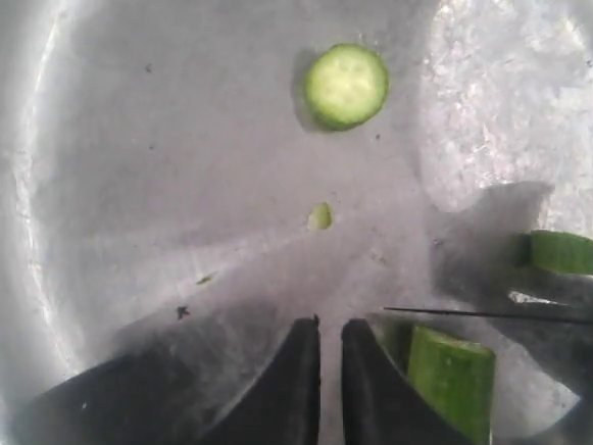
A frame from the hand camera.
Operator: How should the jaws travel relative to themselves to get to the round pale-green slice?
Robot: 0.004 m right / 0.058 m up / 0.040 m forward
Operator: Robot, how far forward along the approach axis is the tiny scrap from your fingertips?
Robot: about 0.039 m
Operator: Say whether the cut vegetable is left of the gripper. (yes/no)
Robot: no
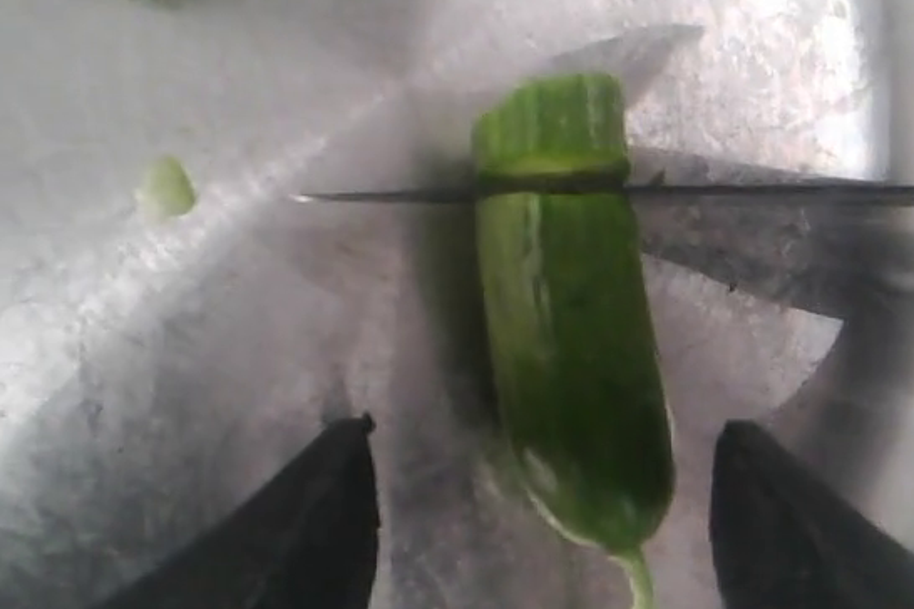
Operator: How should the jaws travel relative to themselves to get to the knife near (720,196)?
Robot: 0.031 m right / 0.031 m up / 0.040 m forward
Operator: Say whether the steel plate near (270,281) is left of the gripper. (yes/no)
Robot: yes
